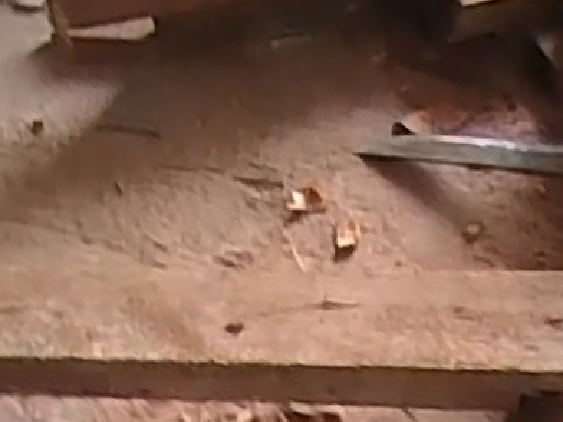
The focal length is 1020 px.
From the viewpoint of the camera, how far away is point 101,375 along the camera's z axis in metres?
0.516

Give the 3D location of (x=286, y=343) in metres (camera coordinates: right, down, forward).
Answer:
(0.002, 0.064, 0.500)

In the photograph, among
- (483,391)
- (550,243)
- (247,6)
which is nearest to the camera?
(483,391)

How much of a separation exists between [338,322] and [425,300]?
0.146 feet

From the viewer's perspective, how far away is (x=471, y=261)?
0.644 metres

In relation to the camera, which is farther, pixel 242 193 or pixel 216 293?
pixel 242 193

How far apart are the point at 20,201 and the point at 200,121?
0.460 ft

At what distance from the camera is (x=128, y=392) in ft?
1.728

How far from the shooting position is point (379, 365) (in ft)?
1.606

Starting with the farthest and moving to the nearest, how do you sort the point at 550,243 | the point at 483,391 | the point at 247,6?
the point at 247,6 → the point at 550,243 → the point at 483,391

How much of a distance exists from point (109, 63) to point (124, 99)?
43 mm

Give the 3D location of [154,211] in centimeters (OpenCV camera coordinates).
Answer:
(-8.6, 0.0, 69.1)

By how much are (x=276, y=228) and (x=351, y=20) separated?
7.30 inches

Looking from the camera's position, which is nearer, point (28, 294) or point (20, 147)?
point (28, 294)

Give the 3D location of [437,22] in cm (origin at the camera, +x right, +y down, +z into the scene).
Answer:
(11.5, -13.9, 74.8)

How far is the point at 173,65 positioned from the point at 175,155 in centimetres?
8.6

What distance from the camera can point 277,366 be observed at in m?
0.496

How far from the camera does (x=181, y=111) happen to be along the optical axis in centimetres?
74.8

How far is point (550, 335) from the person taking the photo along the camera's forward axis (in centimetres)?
48.8

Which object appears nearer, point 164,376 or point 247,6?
point 164,376

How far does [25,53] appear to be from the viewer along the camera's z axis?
0.811m

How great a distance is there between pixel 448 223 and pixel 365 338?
0.634 ft

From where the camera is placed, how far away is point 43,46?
816 mm
